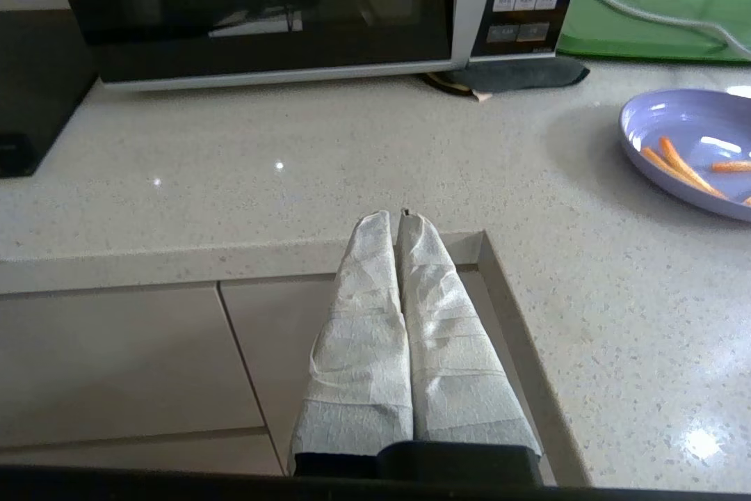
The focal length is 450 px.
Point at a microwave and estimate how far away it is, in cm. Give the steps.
Pixel: (168, 44)
Edges: (87, 45), (555, 45)
Size in the image = 555 − 87 = 468 px
Actual size ≈ 47.1 cm
Depth = focal length × actual size / size in the image = 450 × 47.1 / 468 = 45.3 cm
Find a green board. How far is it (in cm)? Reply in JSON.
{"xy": [607, 33], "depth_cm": 54.6}
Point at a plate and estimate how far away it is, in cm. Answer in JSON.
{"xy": [724, 127], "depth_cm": 44.8}
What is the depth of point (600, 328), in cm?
29.2
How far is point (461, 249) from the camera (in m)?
0.35
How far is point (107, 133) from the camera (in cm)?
44.4
